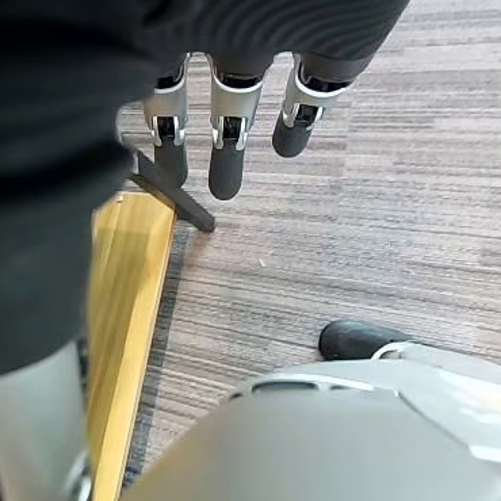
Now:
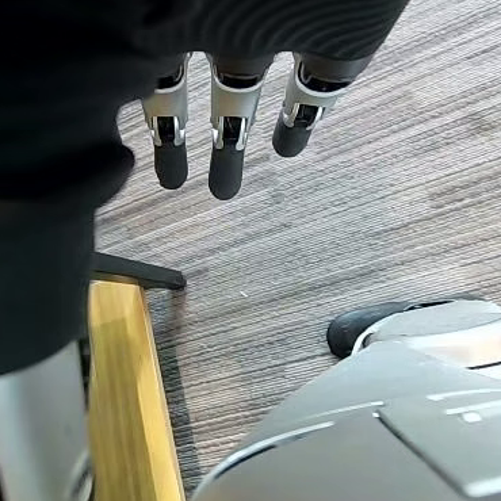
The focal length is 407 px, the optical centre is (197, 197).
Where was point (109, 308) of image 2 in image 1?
[138, 219]
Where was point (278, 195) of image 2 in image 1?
[336, 187]
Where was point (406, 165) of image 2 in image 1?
[475, 212]
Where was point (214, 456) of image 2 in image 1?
[174, 387]
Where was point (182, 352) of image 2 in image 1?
[183, 288]
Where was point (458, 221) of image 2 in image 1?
[497, 285]
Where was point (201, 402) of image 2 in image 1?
[181, 337]
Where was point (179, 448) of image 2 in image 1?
[148, 366]
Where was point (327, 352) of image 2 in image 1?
[313, 346]
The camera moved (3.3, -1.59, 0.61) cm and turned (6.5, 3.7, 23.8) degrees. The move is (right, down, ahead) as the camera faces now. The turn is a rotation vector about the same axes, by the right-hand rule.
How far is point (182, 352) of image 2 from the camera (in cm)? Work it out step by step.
Match in image 1: (183, 288)
Lens distortion: small
With the camera's turn undone = (183, 288) rotated by (-6.5, -3.7, -23.8) degrees = (205, 340)
Shift in x = 205 - 182 = 23 px
Pixels from centre = 205 - 197 = 8 px
Depth = (focal length · move right - pixels from centre · move ahead) / shift = (407 · 3.3 - 8 · 0.61) / 23 = (1343.1 - 4.88) / 23 = 1338.22 / 23 = 58.2 cm
